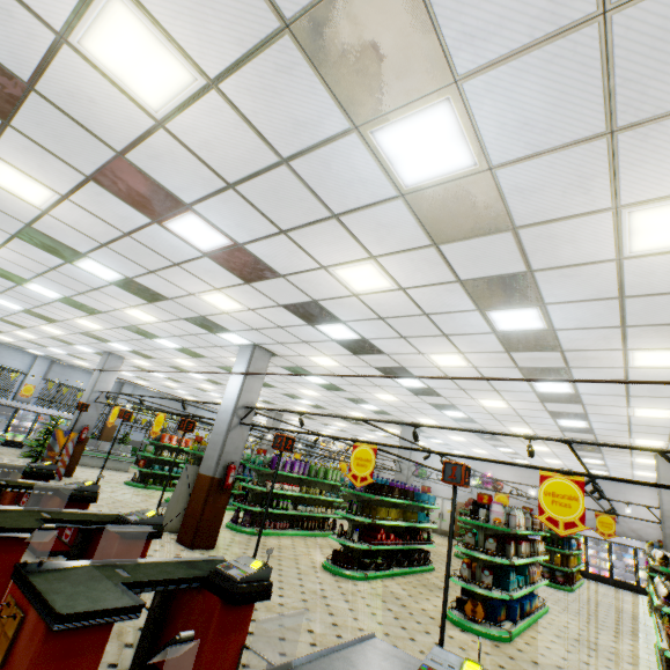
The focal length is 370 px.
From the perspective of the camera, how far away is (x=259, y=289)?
6797 millimetres

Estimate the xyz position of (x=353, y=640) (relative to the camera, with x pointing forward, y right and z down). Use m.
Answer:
(3.13, 0.16, 2.53)

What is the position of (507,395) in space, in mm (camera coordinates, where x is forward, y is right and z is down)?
(9560, 4497, 1553)

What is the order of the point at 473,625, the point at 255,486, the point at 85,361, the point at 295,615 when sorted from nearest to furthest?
the point at 295,615
the point at 473,625
the point at 255,486
the point at 85,361

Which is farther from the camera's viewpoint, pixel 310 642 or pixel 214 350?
pixel 214 350

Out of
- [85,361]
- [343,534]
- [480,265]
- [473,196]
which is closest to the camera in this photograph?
[473,196]

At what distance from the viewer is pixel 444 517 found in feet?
80.9

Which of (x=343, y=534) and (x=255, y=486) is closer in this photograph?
(x=343, y=534)

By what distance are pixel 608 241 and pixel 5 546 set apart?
7.23 meters

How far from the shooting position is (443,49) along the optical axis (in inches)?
97.1

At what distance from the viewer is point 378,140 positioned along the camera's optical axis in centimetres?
326

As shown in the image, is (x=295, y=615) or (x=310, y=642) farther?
(x=295, y=615)

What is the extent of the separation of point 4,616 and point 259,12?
15.4 ft

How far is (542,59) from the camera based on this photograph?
7.84 ft

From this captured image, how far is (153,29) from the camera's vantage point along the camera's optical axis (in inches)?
110

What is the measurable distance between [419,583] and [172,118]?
38.1ft

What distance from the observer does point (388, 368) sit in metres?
9.64

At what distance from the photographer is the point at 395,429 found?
1965 cm

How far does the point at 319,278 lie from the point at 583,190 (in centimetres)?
363

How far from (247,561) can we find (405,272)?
400 cm

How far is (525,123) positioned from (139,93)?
3.36m

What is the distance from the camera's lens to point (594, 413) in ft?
31.0

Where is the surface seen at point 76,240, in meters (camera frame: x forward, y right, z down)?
(6.52, -4.48, -1.66)
